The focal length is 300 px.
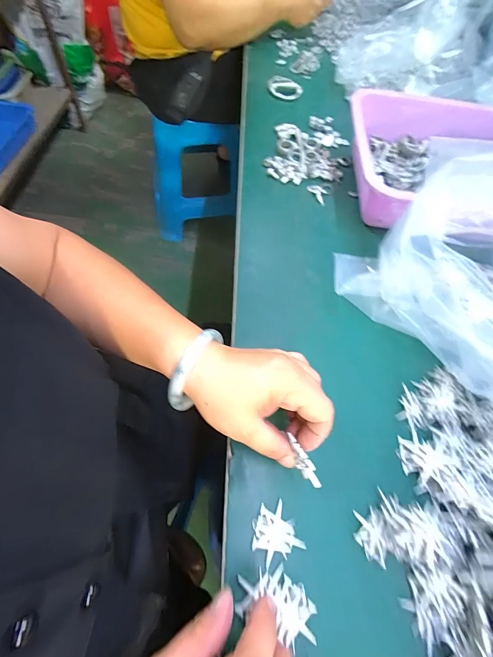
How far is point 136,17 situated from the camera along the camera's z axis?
0.616 meters

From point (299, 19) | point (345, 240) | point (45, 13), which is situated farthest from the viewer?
point (45, 13)

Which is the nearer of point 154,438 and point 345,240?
point 154,438

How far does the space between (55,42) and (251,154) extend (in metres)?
1.354

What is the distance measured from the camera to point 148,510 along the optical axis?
304 mm

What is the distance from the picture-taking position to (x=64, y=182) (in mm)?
1258

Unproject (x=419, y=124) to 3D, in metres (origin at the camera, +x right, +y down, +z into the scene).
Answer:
(0.258, -0.310, 0.424)

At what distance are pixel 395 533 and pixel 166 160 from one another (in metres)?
1.081

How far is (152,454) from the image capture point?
333 mm

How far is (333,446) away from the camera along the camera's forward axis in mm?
290

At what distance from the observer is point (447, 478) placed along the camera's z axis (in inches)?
10.37

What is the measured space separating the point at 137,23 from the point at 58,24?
79.4 centimetres

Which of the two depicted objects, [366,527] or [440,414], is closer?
[366,527]

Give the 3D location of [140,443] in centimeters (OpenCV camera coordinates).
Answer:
(-10.7, 11.0, 31.4)

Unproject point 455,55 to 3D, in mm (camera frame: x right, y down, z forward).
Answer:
(398, -526, 528)

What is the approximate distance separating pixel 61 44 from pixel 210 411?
167.3cm

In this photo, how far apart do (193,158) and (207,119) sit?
42.5 centimetres

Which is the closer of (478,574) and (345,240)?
(478,574)

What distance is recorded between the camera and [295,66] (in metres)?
0.541

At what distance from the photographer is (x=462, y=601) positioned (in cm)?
23.3

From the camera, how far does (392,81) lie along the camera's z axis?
514 millimetres

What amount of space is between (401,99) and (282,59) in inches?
12.09

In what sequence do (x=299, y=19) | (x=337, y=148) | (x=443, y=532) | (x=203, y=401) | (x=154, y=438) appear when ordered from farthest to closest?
(x=299, y=19), (x=337, y=148), (x=154, y=438), (x=443, y=532), (x=203, y=401)
